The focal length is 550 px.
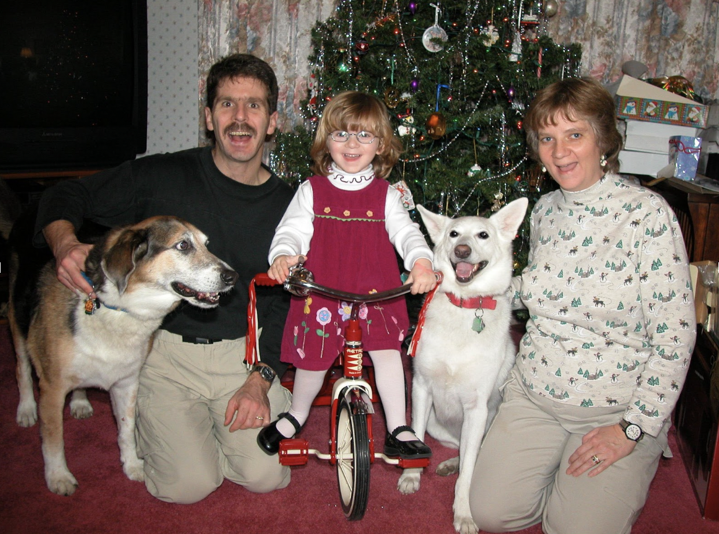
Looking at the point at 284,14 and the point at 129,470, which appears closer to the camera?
the point at 129,470

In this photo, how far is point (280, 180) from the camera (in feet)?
8.70

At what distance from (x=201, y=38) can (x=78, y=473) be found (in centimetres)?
376

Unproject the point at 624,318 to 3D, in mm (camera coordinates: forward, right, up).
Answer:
(2068, 990, -193)

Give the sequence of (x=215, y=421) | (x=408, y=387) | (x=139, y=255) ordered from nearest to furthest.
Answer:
1. (x=139, y=255)
2. (x=215, y=421)
3. (x=408, y=387)

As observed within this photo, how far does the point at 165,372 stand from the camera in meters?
2.45

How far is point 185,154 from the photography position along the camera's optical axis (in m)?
2.53

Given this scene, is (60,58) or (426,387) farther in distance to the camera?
(60,58)

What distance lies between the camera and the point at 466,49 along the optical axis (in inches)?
130

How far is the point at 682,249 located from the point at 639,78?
2992 mm

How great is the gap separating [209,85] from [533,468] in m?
2.16

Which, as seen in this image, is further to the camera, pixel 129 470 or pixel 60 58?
pixel 60 58

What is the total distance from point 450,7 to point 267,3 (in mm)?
2039

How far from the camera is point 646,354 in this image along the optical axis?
2.09 metres

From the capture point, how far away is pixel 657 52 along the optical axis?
5035 mm

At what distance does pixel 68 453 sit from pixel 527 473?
2.06m

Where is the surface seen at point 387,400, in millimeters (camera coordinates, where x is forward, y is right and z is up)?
(2232, 114, -537)

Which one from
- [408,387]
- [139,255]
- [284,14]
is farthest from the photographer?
[284,14]

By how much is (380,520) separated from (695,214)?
2461mm

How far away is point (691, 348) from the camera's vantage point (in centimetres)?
199

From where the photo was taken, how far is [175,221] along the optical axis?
2.17m

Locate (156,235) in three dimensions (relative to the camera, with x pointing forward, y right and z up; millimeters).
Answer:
(2117, -775, 119)

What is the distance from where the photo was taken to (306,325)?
2248 mm
